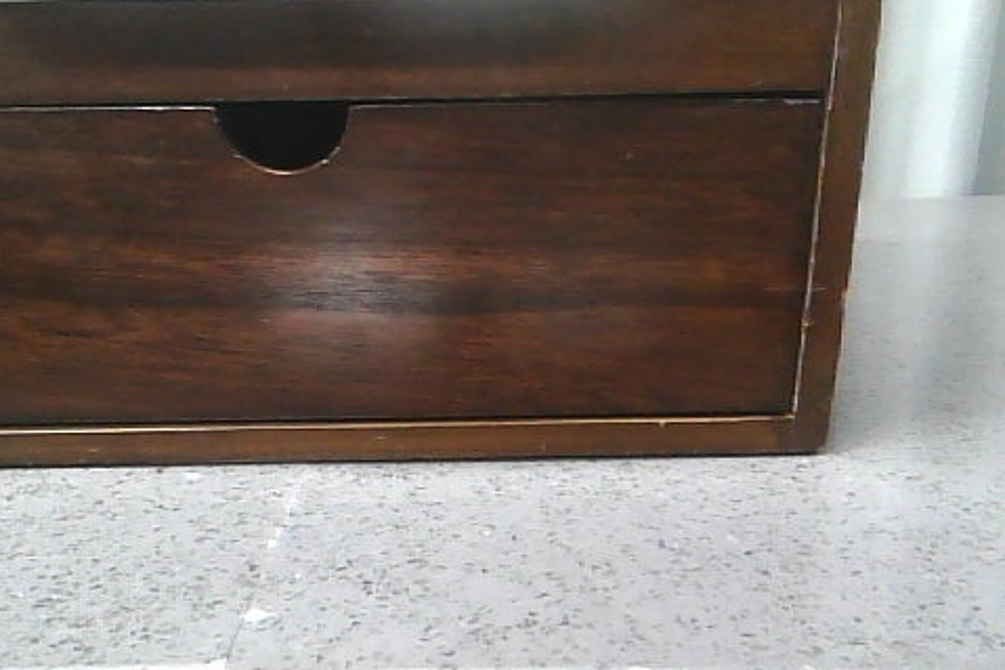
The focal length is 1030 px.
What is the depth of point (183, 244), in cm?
32.0
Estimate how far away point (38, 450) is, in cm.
34.4
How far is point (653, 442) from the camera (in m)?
0.34
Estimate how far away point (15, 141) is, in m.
0.31
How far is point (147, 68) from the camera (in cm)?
30.2
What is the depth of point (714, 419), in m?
0.34
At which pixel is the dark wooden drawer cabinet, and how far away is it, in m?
(632, 219), 0.319 m
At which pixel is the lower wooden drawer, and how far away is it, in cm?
(124, 265), 32.2 cm
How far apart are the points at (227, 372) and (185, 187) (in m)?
0.06
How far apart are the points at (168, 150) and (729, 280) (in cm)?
17.6
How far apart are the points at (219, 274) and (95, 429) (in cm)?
6.9
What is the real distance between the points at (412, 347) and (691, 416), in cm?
9.5
